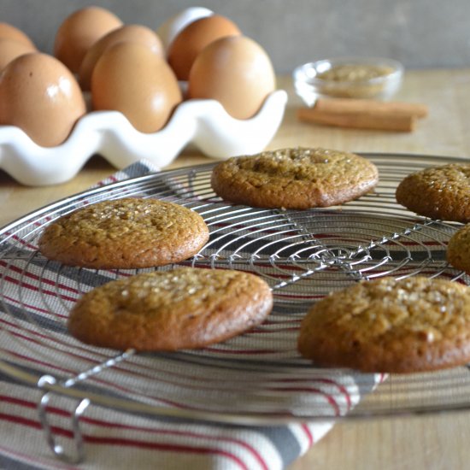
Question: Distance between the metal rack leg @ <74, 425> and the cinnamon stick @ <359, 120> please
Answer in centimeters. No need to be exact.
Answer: 37 cm or so.

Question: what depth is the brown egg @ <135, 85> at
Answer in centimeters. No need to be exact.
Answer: About 62 cm from the camera.

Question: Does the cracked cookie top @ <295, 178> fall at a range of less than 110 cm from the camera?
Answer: Yes

